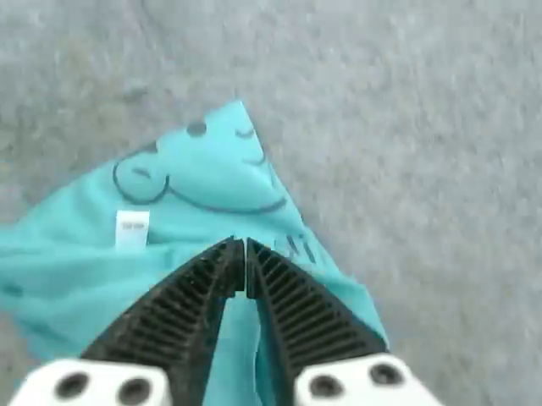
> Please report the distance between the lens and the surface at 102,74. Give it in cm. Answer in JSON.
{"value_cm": 19.3}
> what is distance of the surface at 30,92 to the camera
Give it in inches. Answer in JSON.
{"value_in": 7.4}
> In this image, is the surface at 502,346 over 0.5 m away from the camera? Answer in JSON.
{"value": false}
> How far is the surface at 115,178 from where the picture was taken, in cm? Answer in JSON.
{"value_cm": 17.9}
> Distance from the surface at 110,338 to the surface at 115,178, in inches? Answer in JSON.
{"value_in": 4.2}
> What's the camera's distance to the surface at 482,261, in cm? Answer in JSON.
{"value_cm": 21.6}
